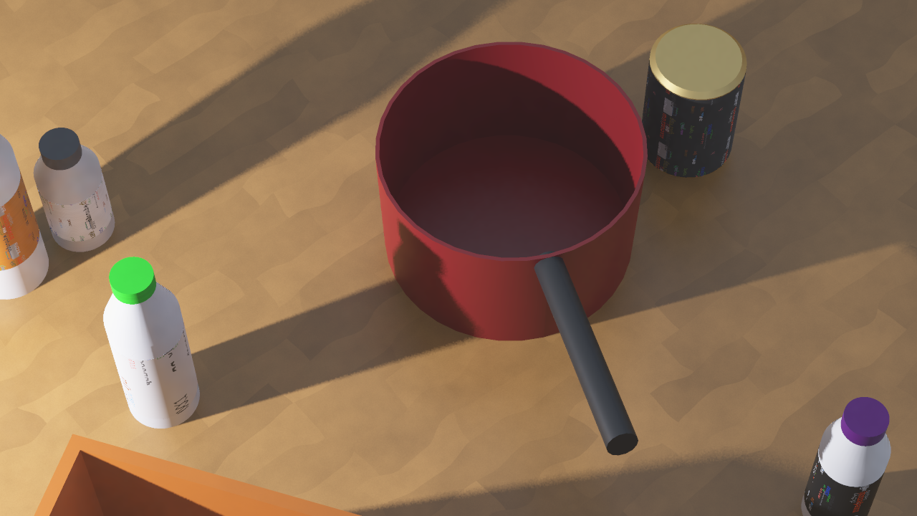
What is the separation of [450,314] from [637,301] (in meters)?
0.147

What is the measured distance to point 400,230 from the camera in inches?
56.17

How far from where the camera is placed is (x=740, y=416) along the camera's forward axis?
1.445 meters

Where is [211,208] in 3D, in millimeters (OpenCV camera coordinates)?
(-195, -39, 1549)

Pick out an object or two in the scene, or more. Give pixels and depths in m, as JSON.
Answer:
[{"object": "can", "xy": [693, 99], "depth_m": 1.473}]

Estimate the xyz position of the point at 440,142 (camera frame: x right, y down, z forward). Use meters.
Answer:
(-0.015, -0.092, 1.563)

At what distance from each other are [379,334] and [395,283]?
0.047 meters

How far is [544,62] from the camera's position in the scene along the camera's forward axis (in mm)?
1502

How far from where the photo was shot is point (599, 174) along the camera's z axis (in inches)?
61.42

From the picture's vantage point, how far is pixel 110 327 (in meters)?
1.345

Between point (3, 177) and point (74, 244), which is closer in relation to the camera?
point (3, 177)

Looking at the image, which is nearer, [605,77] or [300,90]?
[605,77]

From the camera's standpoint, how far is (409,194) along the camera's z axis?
61.03 inches

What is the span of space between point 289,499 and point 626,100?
42.7cm

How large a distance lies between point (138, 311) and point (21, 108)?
0.349 metres

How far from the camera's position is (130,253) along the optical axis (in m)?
1.526

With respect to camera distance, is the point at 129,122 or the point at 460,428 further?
the point at 129,122

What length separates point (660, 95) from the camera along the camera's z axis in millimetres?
1491
